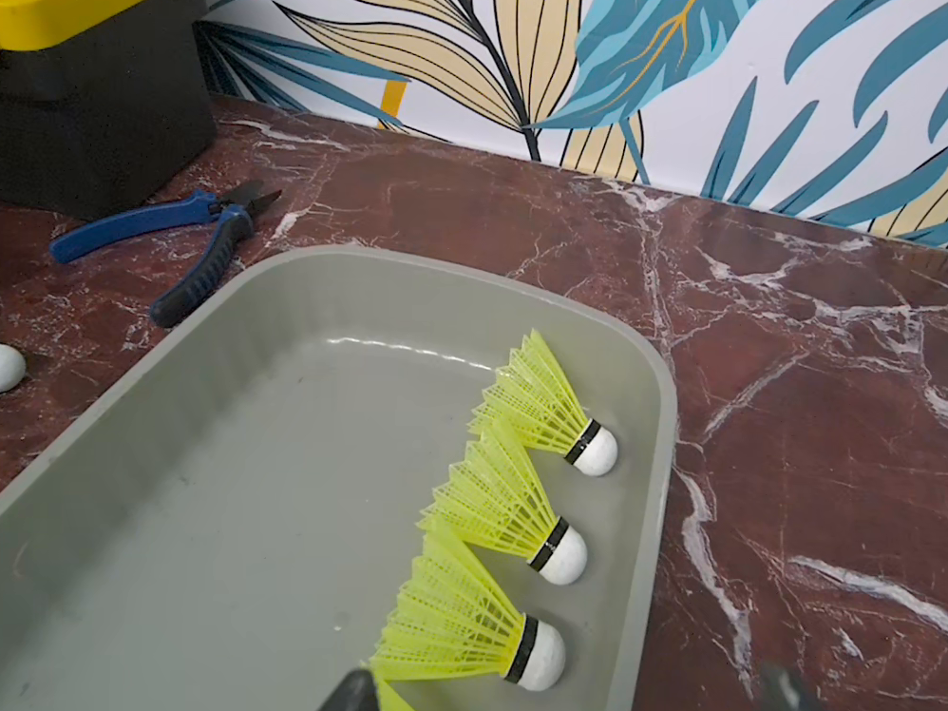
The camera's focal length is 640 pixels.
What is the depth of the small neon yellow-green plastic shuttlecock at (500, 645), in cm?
27.0
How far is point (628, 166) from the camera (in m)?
0.623
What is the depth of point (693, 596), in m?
0.322
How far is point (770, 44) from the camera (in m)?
0.531
